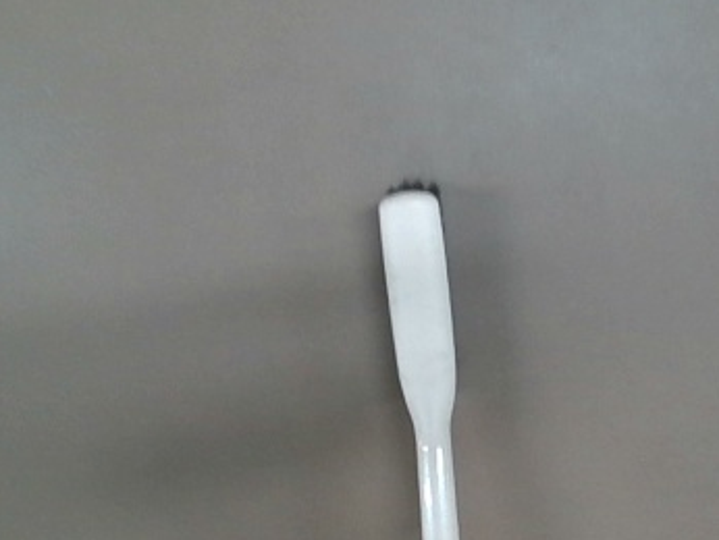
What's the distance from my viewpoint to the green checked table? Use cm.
not found
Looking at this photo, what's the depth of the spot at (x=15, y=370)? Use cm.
60.8
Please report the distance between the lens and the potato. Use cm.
not in this picture
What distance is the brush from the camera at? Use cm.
52.6
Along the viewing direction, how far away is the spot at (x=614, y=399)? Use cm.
55.5
